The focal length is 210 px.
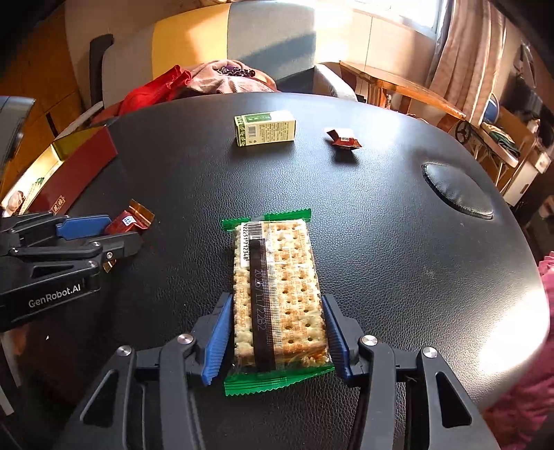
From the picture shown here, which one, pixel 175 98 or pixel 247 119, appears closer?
pixel 247 119

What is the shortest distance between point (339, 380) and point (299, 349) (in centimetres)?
4.3

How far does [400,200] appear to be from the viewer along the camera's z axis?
0.643 ft

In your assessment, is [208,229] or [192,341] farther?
[208,229]

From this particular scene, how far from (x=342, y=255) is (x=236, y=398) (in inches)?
4.88

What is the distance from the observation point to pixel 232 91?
44.7cm

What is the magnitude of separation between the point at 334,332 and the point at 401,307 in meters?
0.079

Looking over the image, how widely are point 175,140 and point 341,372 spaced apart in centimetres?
31.7

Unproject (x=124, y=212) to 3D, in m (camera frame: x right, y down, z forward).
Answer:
(-0.128, -0.026, 0.145)

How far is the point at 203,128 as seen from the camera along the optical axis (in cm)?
27.2

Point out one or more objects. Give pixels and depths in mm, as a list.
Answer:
- green-edged cracker pack (277, 277): 118 mm
- red candy (342, 140): 225 mm

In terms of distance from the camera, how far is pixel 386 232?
0.171 meters

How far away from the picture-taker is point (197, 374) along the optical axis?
62 mm

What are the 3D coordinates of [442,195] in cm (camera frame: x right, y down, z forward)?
(22.1, -6.3, 21.4)

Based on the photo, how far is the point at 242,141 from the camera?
0.230m

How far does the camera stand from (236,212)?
177mm

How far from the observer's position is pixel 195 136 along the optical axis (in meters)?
0.258
